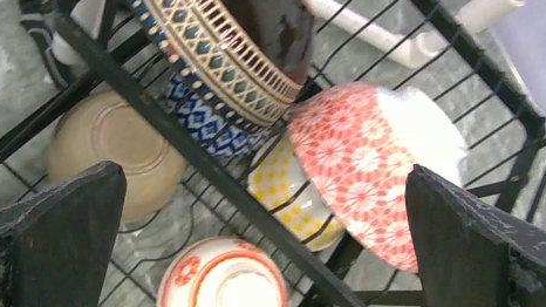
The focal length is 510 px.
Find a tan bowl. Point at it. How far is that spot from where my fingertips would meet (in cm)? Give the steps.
Where the fingertips would meet: at (262, 173), depth: about 14.9 cm
Tan bowl: at (103, 132), depth: about 38.2 cm
Forward = object depth - fingertip depth = 38.2 - 14.9 = 23.3 cm
Right of the fingertips: about -13.0 cm
Down from the fingertips: about -0.3 cm
Total distance = sqrt(forward^2 + right^2 + down^2) = sqrt(23.3^2 + (-13.0)^2 + (-0.3)^2) = 26.7 cm
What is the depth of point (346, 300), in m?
0.248
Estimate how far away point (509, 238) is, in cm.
9.0
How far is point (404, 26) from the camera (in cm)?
68.7
